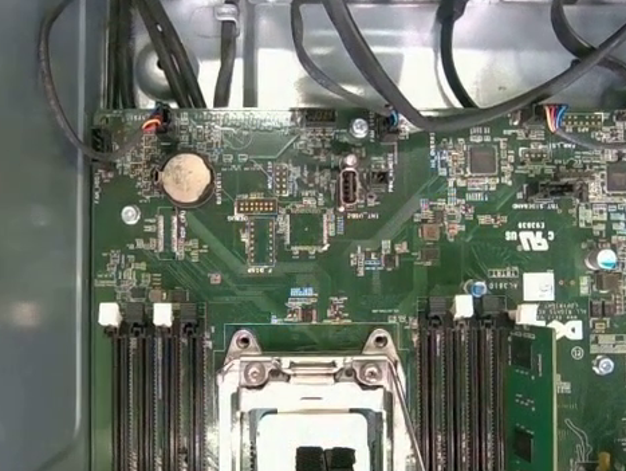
So how far away from us is pixel (371, 404) in this picture?
[a] 30.8 centimetres
[b] 20.8 centimetres
Answer:
[b] 20.8 centimetres
Does pixel (158, 238) fall at a range of less than 43 centimetres from the camera?
[a] No
[b] Yes
Answer:
[b] Yes
Could you work out the distance between pixel (371, 404) and pixel (493, 211)?
[a] 9.4 centimetres
[b] 20.2 centimetres
Answer:
[a] 9.4 centimetres
